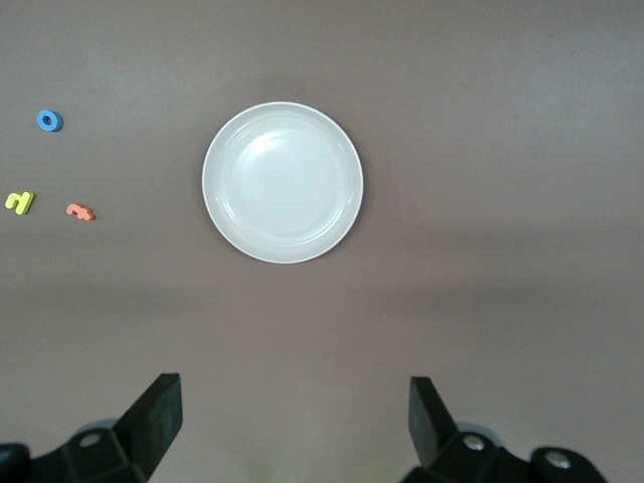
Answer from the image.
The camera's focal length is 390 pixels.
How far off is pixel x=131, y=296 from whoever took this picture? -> About 0.540 m
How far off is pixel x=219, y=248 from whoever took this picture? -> About 0.523 m
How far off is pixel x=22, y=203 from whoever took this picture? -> About 0.505 m
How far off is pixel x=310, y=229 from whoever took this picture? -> About 0.512 m
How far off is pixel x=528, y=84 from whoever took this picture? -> About 0.471 m
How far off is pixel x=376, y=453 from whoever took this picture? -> About 0.592 m
